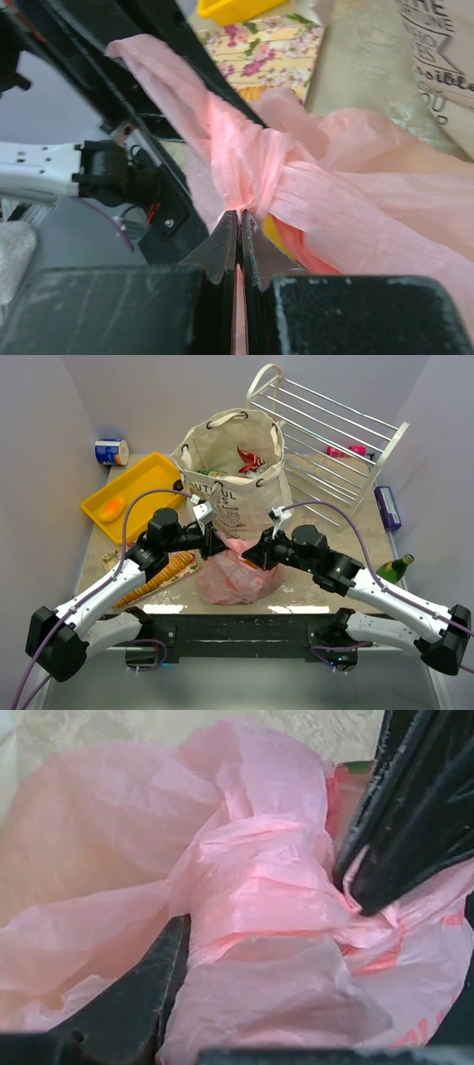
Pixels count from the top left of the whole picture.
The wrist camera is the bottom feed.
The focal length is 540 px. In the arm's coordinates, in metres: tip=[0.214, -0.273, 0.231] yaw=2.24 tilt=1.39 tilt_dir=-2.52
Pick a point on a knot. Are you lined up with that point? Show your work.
Knot: pixel (257, 891)
Where the gripper would land if lowered straight down: (194, 931)
Error right in the picture ≈ 0.007 m
Error up in the picture ≈ -0.001 m
Picture right, in the arm's axes = (cos(yaw), sin(yaw)) = (cos(2.24), sin(2.24)) = (-0.620, 0.784)
Picture up, in the arm's axes = (-sin(yaw), cos(yaw)) = (-0.784, -0.620)
Move = error right × picture right + error up × picture up = 0.007 × (-0.620, 0.784) + (-0.001) × (-0.784, -0.620) = (-0.004, 0.006) m
New position = tip + move = (0.214, -0.273) + (-0.004, 0.006) = (0.210, -0.267) m
Length of the move = √((-0.004)² + 0.006²) = 0.007 m
Lined up (within 0.02 m)? 0.007 < 0.02, so yes
